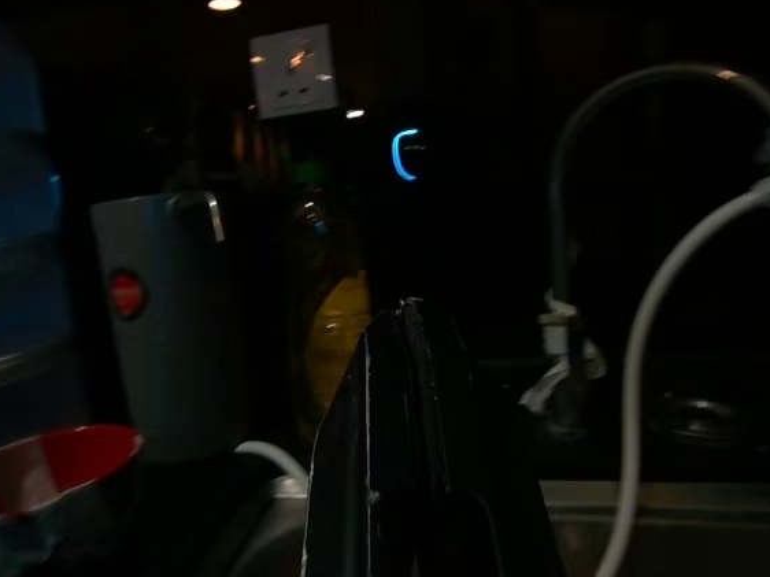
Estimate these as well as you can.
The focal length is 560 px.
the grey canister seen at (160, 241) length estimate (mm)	234
